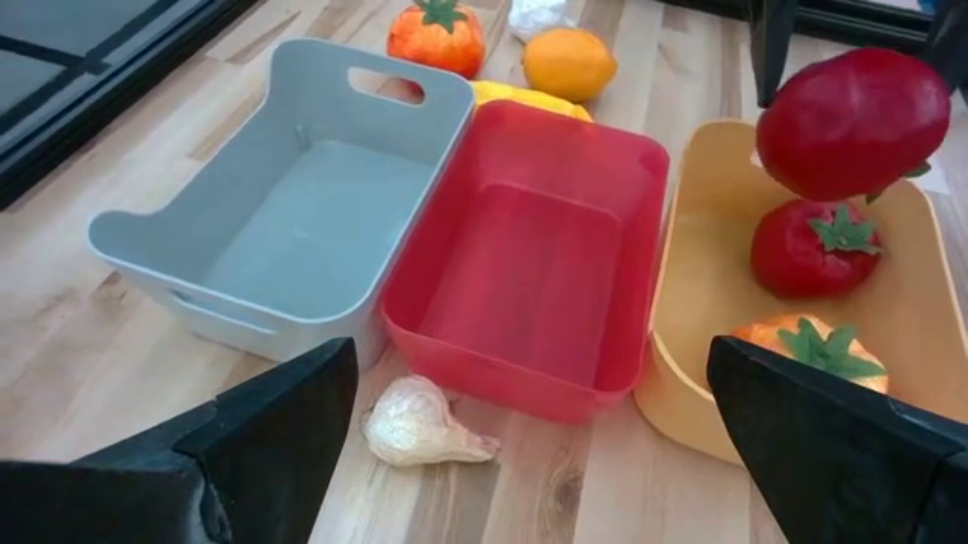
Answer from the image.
- After rotating this photo by 360 degrees, is the orange at pixel (569, 61) to the left or right of the garlic bulb at pixel (415, 435)?
- right
- Sweeping your gaze from the left side of the picture, which of the garlic bulb at pixel (415, 435) or the orange at pixel (569, 61) would you notice earlier?
- the garlic bulb
- Dragging both straight at the camera, does the orange at pixel (569, 61) reach it before the garlic bulb at pixel (415, 435)?
- no
